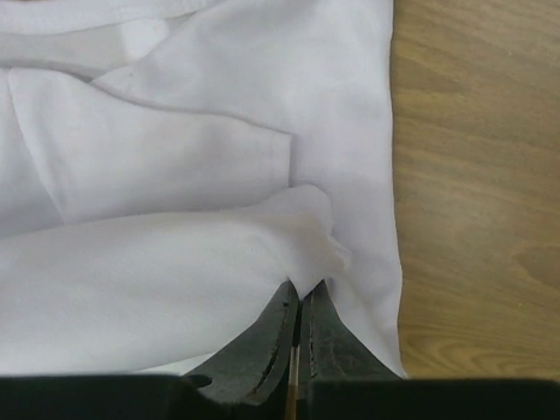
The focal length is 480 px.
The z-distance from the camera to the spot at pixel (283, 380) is 7.4cm.
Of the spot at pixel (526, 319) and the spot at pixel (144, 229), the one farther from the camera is the spot at pixel (526, 319).
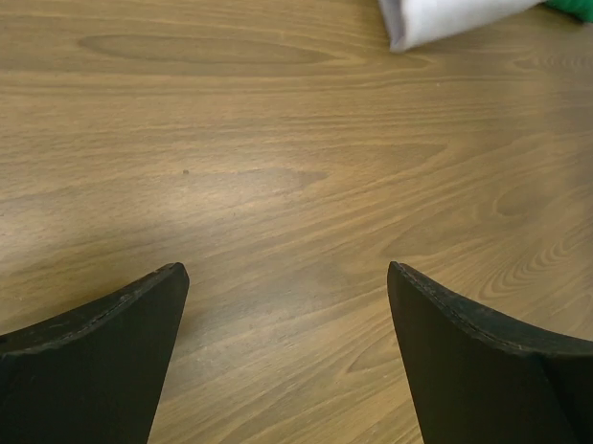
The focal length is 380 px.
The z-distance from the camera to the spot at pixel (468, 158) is 33.5cm.
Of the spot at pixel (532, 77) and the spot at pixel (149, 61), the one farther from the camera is the spot at pixel (532, 77).
